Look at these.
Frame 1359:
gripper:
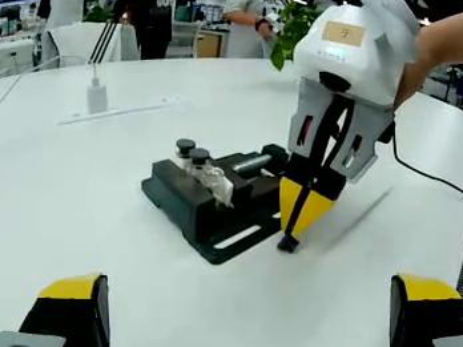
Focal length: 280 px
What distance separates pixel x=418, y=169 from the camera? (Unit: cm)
44.5 cm
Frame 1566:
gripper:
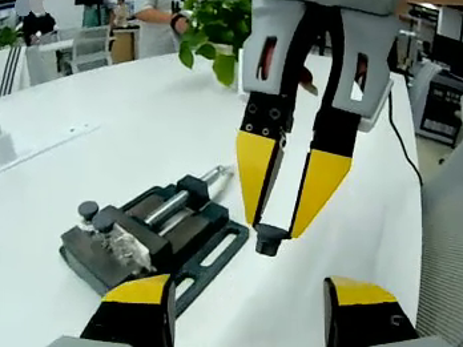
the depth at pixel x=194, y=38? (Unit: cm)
71.8 cm
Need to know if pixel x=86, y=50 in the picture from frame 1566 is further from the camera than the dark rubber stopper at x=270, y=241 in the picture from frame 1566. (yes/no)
yes
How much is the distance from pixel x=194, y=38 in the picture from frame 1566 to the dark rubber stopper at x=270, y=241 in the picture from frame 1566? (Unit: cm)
72.0 cm
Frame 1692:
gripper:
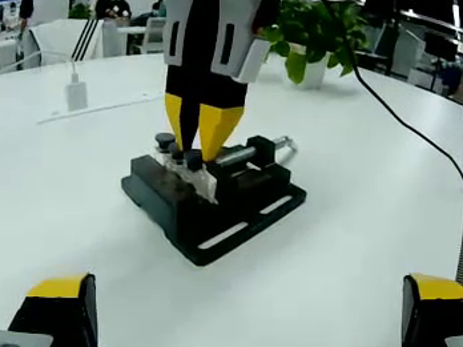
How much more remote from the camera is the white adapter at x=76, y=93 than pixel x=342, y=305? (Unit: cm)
25.4 cm
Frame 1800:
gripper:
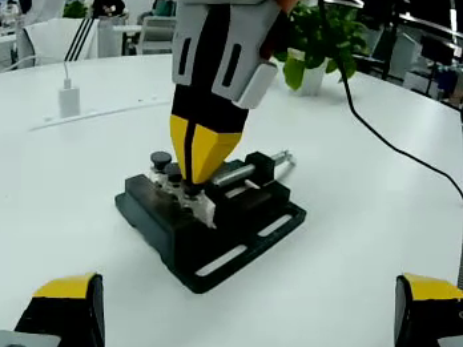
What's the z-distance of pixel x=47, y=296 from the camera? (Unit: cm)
7.3 cm
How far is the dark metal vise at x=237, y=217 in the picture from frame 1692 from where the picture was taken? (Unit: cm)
25.5 cm
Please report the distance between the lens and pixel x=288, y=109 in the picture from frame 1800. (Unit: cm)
64.9 cm
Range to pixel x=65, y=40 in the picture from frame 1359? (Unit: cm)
89.9 cm
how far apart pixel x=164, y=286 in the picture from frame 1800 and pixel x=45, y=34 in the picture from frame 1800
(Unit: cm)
111.6 cm
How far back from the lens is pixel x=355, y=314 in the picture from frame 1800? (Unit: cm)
19.0 cm
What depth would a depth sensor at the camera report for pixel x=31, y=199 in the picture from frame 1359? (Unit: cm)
25.5 cm
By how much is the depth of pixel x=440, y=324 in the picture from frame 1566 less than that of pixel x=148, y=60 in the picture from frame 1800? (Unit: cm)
82.8 cm
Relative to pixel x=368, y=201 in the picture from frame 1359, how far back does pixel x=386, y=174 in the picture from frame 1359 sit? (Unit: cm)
7.8 cm
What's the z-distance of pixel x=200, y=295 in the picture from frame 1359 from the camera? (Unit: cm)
19.6 cm
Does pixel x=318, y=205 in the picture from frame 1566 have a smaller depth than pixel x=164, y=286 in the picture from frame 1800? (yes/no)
yes
